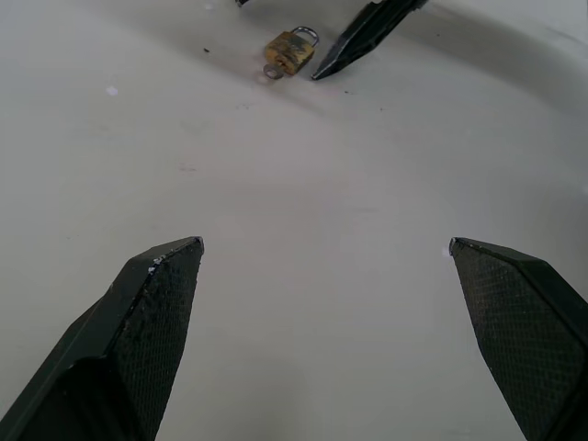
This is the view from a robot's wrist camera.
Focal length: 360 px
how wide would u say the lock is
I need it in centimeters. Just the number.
2.3
